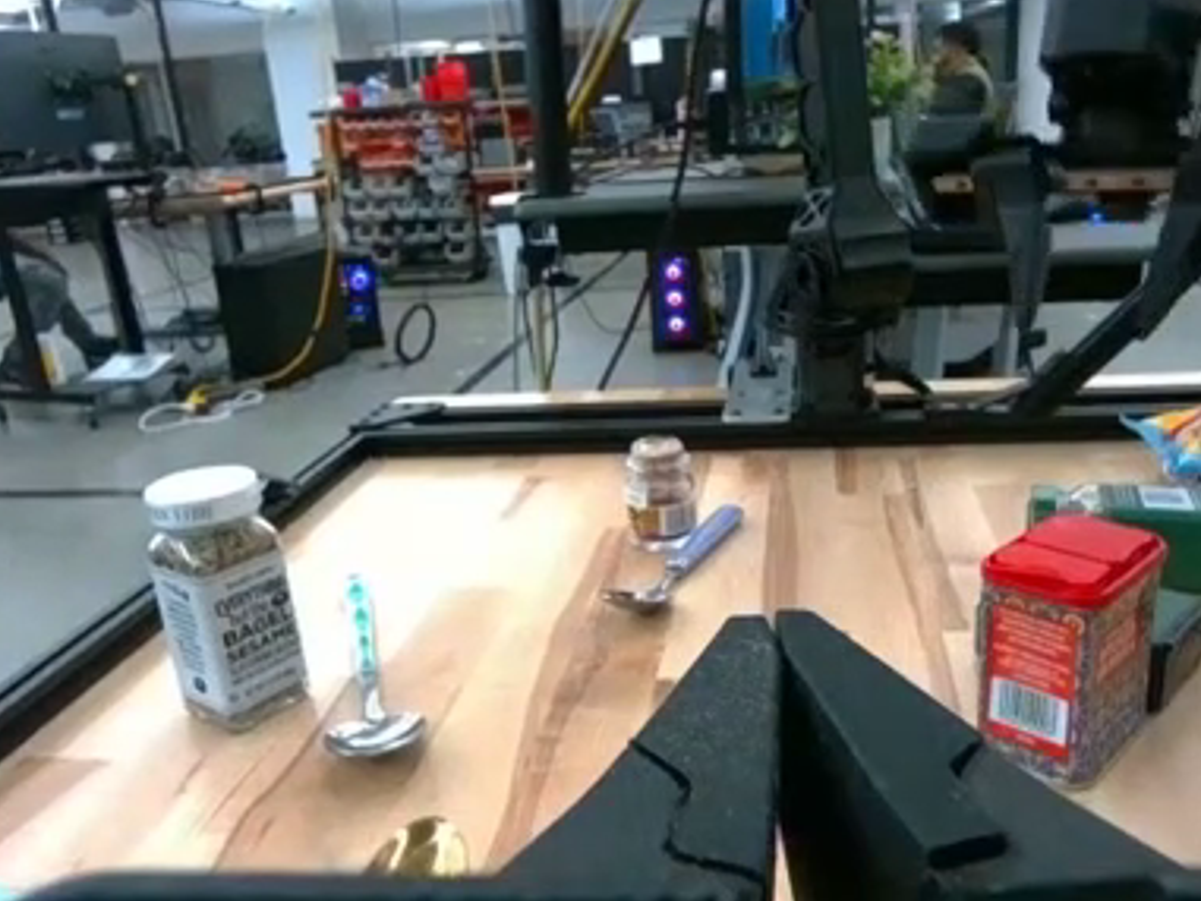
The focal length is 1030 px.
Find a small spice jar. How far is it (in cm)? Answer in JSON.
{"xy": [212, 549], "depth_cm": 42.5}
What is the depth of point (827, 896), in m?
0.081
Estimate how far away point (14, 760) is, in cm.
43.1
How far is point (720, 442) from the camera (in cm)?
76.9
